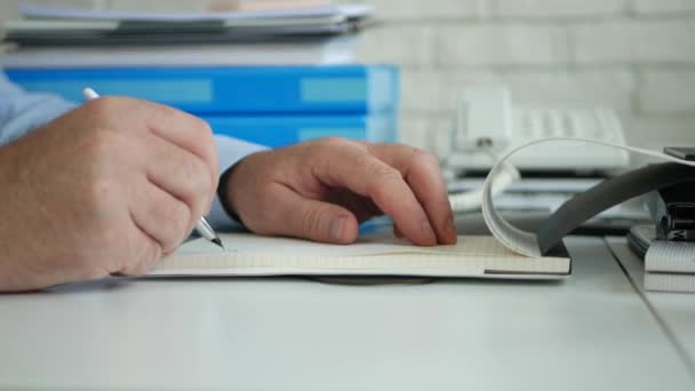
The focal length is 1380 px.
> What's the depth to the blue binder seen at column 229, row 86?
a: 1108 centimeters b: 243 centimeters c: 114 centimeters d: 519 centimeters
c
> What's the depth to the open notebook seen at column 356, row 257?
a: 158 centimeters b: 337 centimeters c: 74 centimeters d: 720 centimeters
c
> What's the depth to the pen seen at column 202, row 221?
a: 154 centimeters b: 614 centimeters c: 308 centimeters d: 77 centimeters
d
